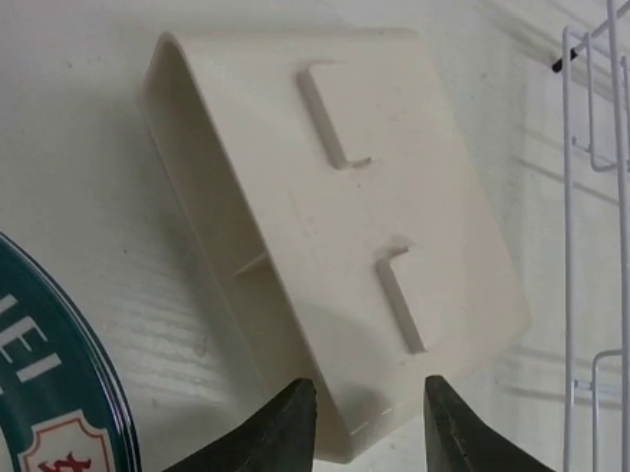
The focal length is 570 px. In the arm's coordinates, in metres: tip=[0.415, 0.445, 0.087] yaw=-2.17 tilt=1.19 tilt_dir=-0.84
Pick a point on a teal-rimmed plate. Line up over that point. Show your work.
Teal-rimmed plate: pixel (13, 355)
Going straight down, the gripper lands at: (357, 391)
Error right in the image ≈ -0.081 m
Error up in the image ≈ 0.007 m
Image right, in the arm's axes = (cos(yaw), sin(yaw)) = (cos(-2.17), sin(-2.17)) = (-0.564, -0.826)
Image up, in the arm's axes = (-sin(yaw), cos(yaw)) = (0.826, -0.564)
Move = error right × image right + error up × image up = -0.081 × (-0.564, -0.826) + 0.007 × (0.826, -0.564) = (0.051, 0.063) m
New position = tip + move = (0.415, 0.445) + (0.051, 0.063) = (0.466, 0.508) m
Length of the move = √(0.051² + 0.063²) = 0.081 m
Lined up before the move (within 0.02 m)? 0.081 ≥ 0.02, so no
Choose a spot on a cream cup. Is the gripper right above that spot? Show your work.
Cream cup: pixel (343, 240)
Going straight down, the gripper lands at: (357, 391)
Error right in the image ≈ -0.005 m
Error up in the image ≈ 0.043 m
Image right, in the arm's axes = (cos(yaw), sin(yaw)) = (cos(-2.17), sin(-2.17)) = (-0.564, -0.826)
Image up, in the arm's axes = (-sin(yaw), cos(yaw)) = (0.826, -0.564)
Move = error right × image right + error up × image up = -0.005 × (-0.564, -0.826) + 0.043 × (0.826, -0.564) = (0.038, -0.020) m
New position = tip + move = (0.415, 0.445) + (0.038, -0.020) = (0.453, 0.425) m
Length of the move = √(0.038² + (-0.020)²) = 0.043 m
Lined up (within 0.02 m)? 0.043 ≥ 0.02, so no
